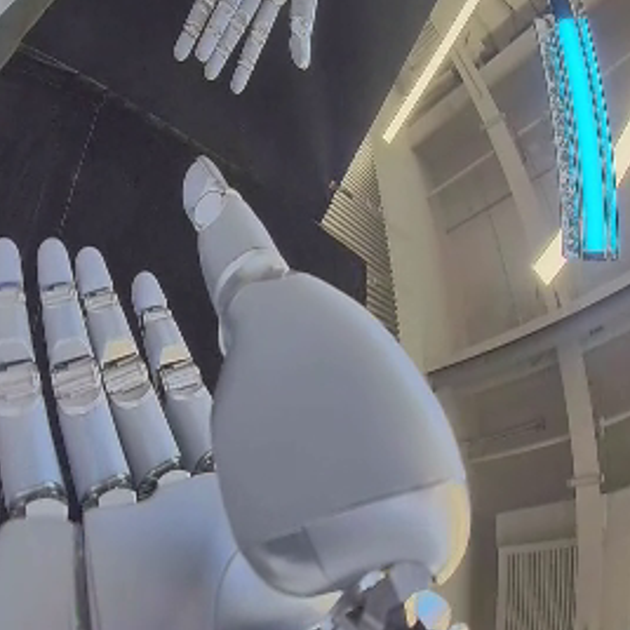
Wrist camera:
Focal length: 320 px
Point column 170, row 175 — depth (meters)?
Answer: 0.754
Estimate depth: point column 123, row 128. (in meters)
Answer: 0.660
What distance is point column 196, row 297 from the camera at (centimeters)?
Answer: 78.2
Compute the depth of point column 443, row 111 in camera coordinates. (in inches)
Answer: 104.9
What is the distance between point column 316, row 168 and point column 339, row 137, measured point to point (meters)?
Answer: 0.153
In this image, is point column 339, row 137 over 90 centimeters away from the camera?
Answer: Yes.
